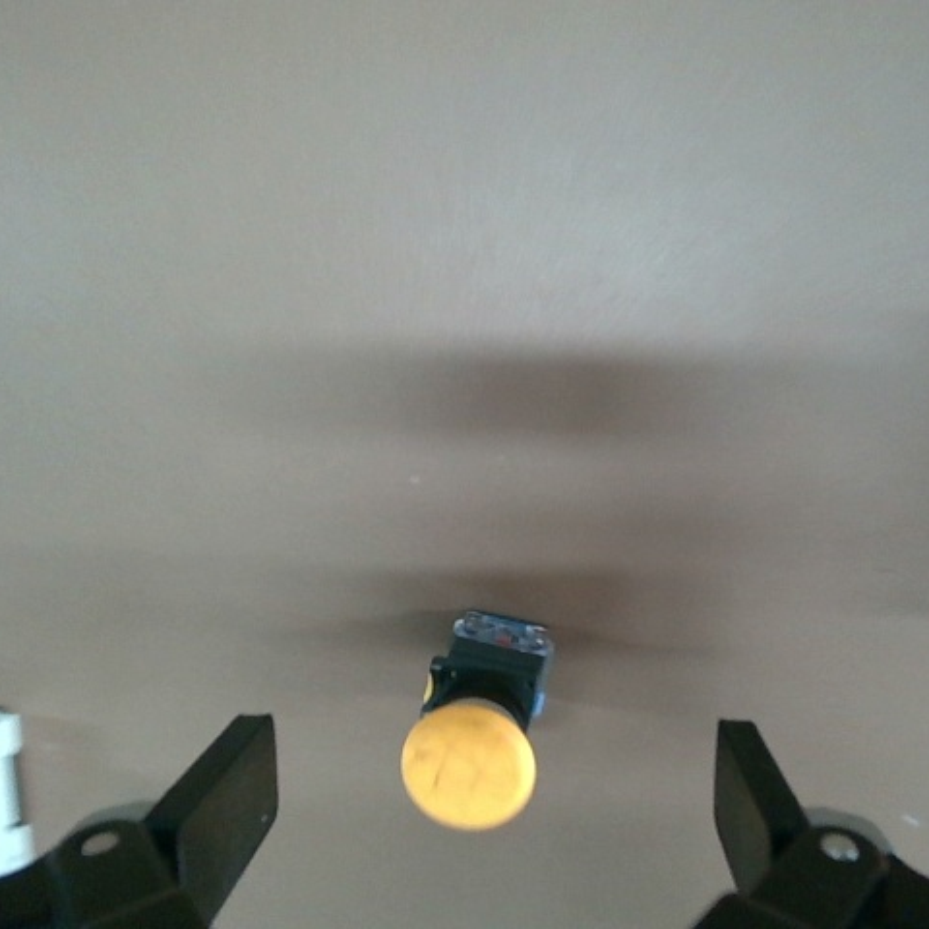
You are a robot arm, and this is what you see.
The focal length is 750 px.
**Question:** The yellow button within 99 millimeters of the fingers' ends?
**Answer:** yes

